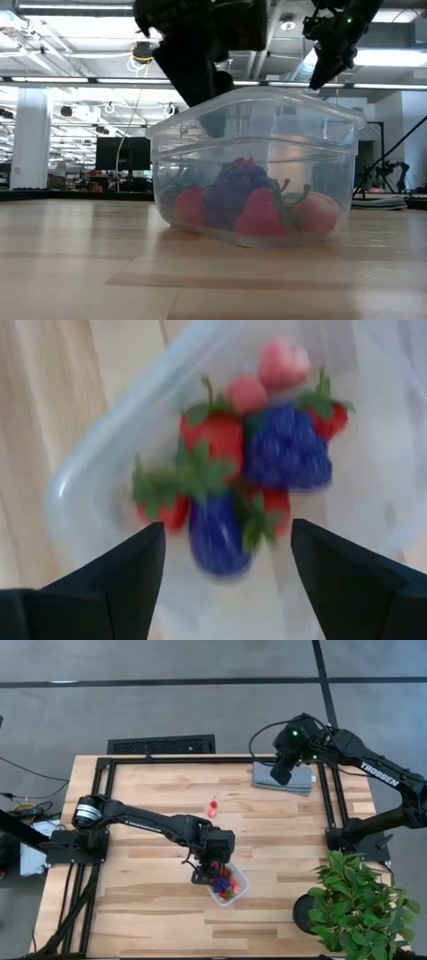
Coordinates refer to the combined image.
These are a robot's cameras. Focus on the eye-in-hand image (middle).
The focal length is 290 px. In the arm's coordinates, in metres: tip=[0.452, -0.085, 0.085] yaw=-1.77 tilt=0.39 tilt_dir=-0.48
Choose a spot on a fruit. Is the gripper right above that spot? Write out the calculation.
Fruit: pixel (255, 466)
Going straight down, the gripper lands at: (208, 520)
Error right in the picture ≈ 0.024 m
Error up in the picture ≈ 0.029 m
Picture right, in the arm's axes = (cos(yaw), sin(yaw)) = (cos(-1.77), sin(-1.77)) = (-0.198, -0.980)
Picture up, in the arm's axes = (-sin(yaw), cos(yaw)) = (0.980, -0.198)
Move = error right * picture right + error up * picture up = 0.024 * (-0.198, -0.980) + 0.029 * (0.980, -0.198) = (0.024, -0.029) m
New position = tip + move = (0.452, -0.085) + (0.024, -0.029) = (0.476, -0.114) m
Length of the move = sqrt(0.024^2 + (-0.029)^2) = 0.038 m
Lined up (within 0.02 m)? 0.038 >= 0.02, so no
